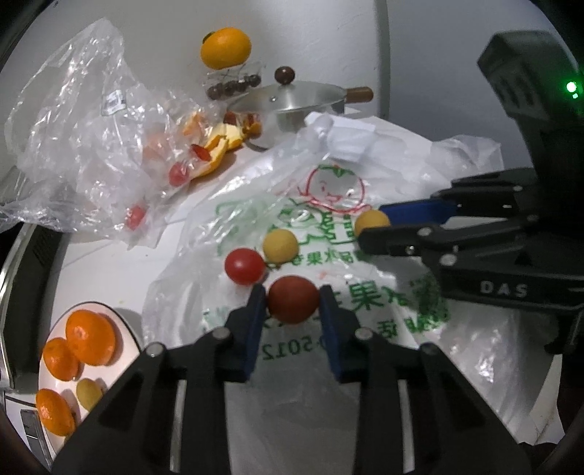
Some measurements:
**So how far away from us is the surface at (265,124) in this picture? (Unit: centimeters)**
24.9 centimeters

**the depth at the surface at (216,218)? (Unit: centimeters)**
15.8 centimeters

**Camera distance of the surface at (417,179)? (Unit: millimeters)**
169 millimeters

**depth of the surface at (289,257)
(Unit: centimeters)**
15.9 centimeters

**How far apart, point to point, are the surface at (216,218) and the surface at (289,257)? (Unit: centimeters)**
6.1 centimeters

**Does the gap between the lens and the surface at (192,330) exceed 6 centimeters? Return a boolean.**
true

